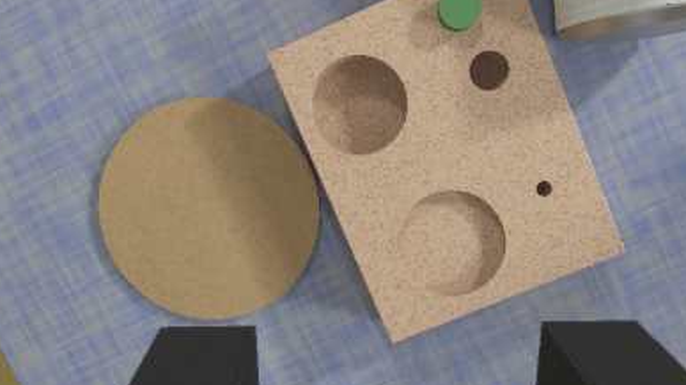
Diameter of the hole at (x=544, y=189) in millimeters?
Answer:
6 millimeters
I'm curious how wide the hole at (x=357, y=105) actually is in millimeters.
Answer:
41 millimeters
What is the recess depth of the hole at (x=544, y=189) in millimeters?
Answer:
8 millimeters
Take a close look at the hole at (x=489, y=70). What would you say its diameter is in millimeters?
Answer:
16 millimeters
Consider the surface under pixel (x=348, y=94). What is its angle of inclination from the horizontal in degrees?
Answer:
0°
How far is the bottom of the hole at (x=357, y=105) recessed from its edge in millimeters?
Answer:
15 millimeters
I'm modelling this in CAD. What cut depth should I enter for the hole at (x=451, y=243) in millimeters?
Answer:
6 millimeters
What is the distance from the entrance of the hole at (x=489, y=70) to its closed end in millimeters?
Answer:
15 millimeters
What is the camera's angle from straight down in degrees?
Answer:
7°
